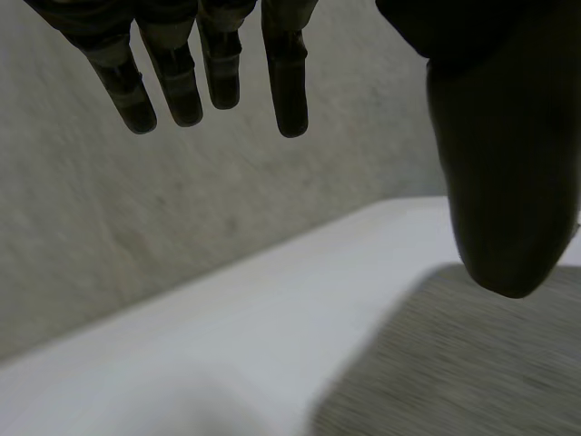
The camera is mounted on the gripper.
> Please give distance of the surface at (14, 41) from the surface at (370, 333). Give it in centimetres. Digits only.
58.3
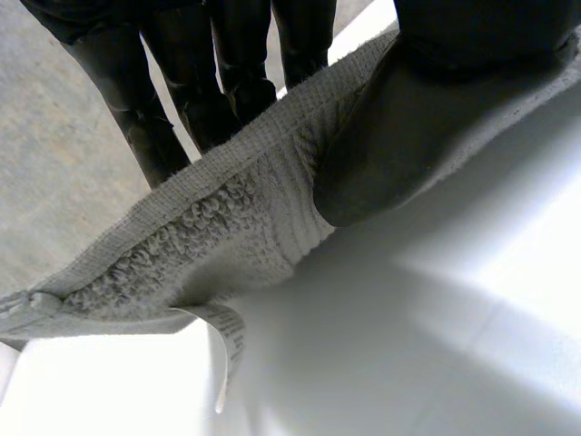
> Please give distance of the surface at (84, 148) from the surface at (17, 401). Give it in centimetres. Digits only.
33.2
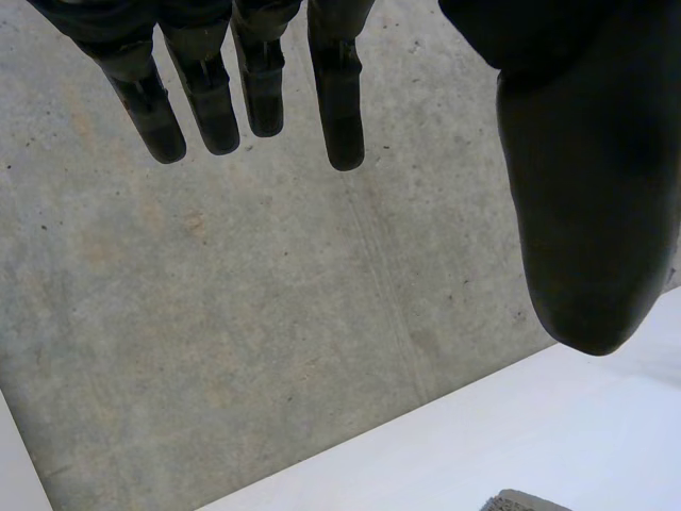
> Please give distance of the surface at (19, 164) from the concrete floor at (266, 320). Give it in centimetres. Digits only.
40.4
